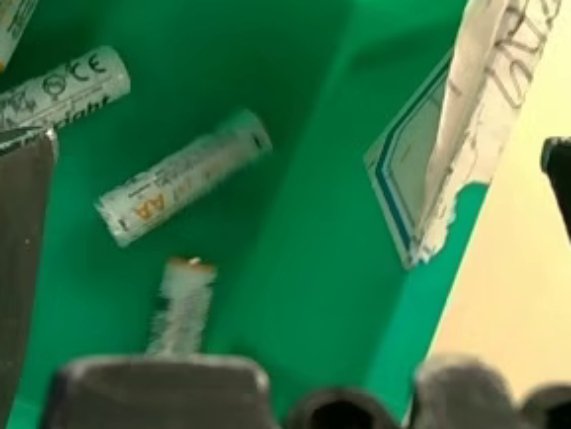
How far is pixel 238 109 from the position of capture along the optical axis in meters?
0.230

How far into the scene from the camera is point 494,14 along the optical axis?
16.2 centimetres

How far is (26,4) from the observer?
0.634 ft

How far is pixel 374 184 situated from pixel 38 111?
0.295 ft

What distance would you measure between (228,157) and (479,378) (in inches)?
6.71

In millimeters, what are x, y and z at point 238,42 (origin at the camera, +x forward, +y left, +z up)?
(230, 14, 52)

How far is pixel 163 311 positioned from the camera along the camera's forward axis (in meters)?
0.218

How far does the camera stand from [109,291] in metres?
0.217

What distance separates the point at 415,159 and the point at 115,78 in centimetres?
8.9

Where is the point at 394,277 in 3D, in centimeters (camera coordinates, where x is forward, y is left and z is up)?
(16.3, -2.2, -1.3)

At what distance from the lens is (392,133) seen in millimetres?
187

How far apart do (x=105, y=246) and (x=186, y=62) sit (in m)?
0.058

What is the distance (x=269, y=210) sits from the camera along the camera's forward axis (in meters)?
0.236

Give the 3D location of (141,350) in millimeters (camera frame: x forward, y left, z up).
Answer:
(222, 41, -38)

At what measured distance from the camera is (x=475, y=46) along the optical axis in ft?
0.529

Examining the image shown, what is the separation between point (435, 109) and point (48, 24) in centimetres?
11.0

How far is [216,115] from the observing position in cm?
22.8
